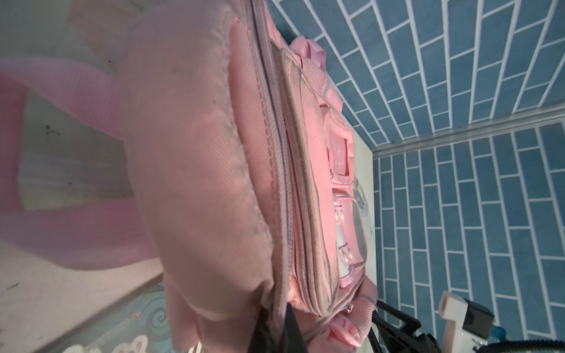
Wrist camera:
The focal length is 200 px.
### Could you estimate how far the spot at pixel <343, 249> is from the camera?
around 32.1 centimetres

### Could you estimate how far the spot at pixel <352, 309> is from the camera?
around 27.3 centimetres

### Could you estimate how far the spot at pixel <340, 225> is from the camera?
around 33.8 centimetres

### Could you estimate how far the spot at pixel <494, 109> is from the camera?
around 56.5 centimetres

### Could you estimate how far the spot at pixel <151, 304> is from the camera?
around 15.3 centimetres

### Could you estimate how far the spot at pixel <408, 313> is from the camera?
around 59.4 centimetres

